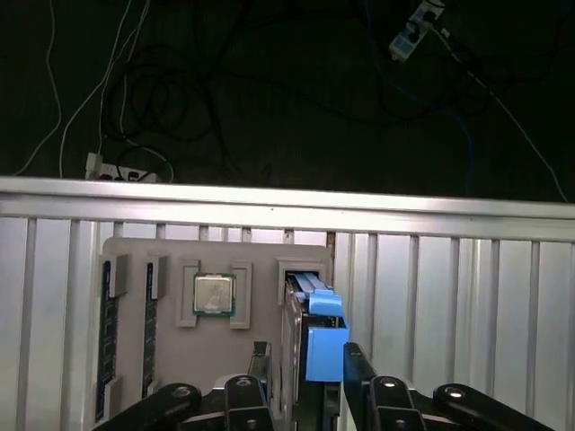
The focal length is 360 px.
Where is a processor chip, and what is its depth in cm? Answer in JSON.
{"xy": [212, 287], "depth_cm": 31.1}
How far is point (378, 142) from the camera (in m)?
1.186
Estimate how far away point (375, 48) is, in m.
1.186
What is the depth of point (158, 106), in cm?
117.5
